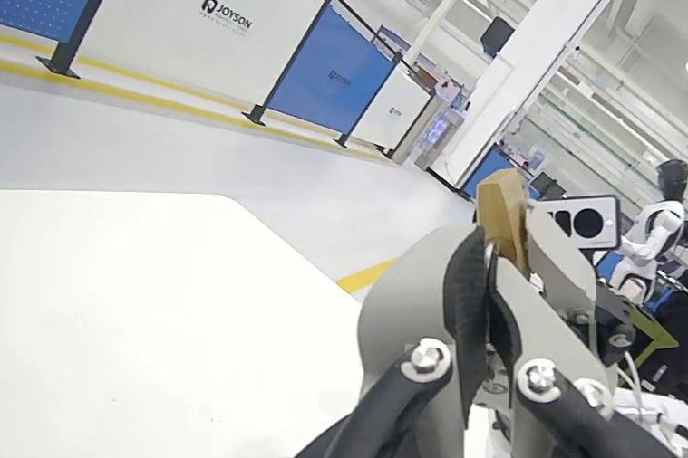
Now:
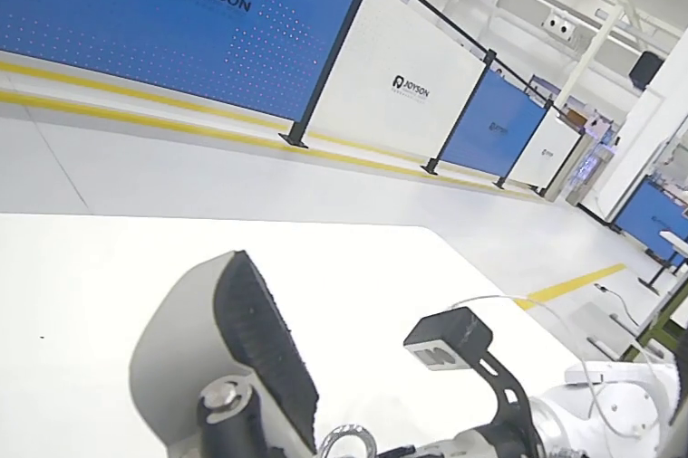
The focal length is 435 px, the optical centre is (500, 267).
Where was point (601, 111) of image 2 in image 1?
[451, 74]
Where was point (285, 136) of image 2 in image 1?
[45, 60]
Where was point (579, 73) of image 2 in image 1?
[430, 31]
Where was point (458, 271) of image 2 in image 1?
[271, 252]
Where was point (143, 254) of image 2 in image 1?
out of view
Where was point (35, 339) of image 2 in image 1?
out of view
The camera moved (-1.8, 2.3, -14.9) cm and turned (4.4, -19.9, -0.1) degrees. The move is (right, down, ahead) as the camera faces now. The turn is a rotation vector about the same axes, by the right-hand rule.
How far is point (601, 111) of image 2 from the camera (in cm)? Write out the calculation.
In image 1: (451, 74)
Lens distortion: small
Corrected for the turn = (451, 74) rotated by (-4.4, 19.9, 0.1) degrees = (604, 109)
Shift in x = 604 − 601 = 3 px, too small to triangulate
Depth ≈ 715.7 cm
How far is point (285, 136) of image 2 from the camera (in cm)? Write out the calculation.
In image 1: (45, 60)
Lens distortion: too large to triangulate
Depth ≈ 281.7 cm
